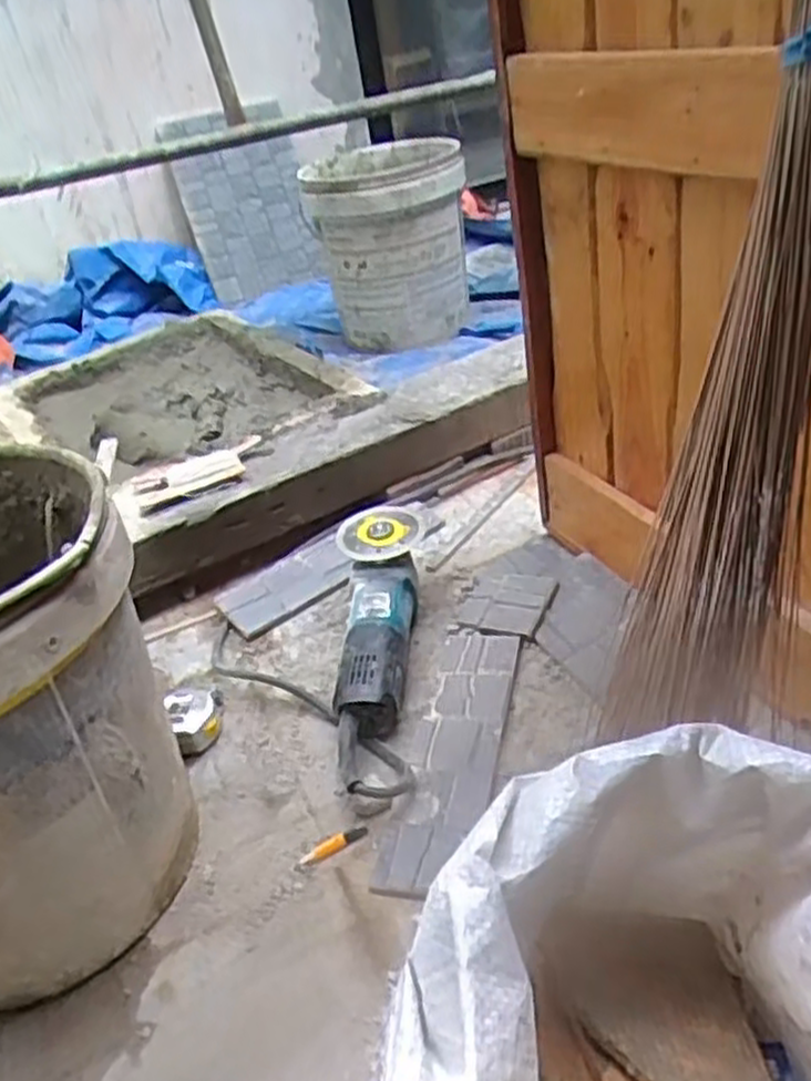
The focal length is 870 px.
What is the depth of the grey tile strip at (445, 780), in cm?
78.1
